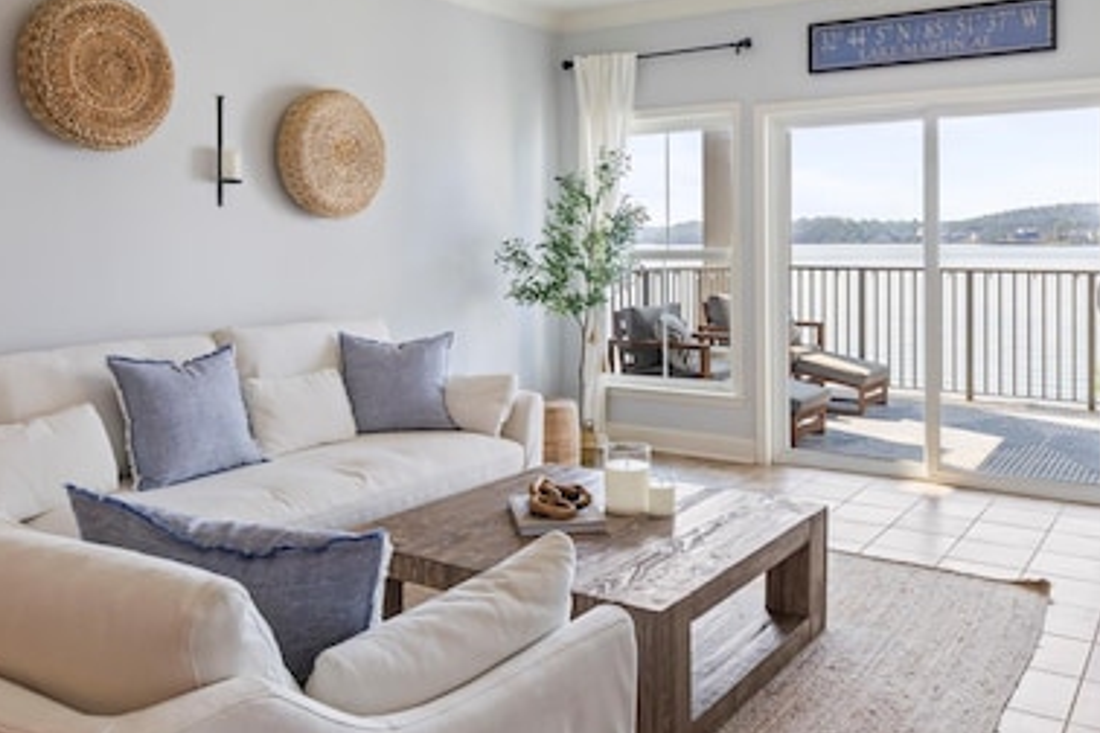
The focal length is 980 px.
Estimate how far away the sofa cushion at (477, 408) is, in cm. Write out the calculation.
Endpoints: (444, 392), (518, 392)
True size: about 31.3 cm
Apparent size = 518 - 444 = 74 px
Distance from the camera = focal length * true size / apparent size = 980 * 31.3 / 74 = 414.5 cm
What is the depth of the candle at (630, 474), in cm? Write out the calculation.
Endpoints: (627, 442), (627, 516)
True size: about 21.8 cm
Apparent size = 516 - 442 = 74 px
Distance from the camera = focal length * true size / apparent size = 980 * 21.8 / 74 = 288.7 cm
